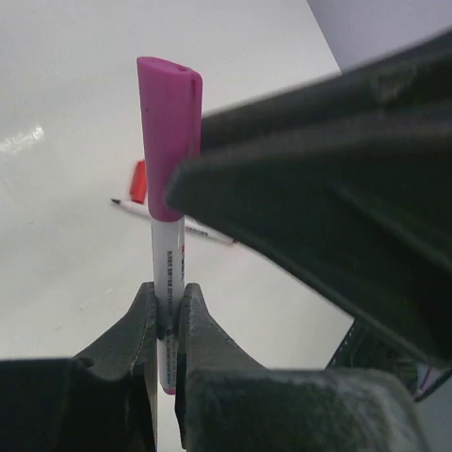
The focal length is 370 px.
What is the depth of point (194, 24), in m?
0.412
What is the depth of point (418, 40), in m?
0.555
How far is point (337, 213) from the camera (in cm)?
8.0
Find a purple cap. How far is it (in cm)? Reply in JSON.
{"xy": [169, 85], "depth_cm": 7.8}
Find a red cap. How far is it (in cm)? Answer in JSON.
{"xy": [137, 190], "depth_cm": 31.1}
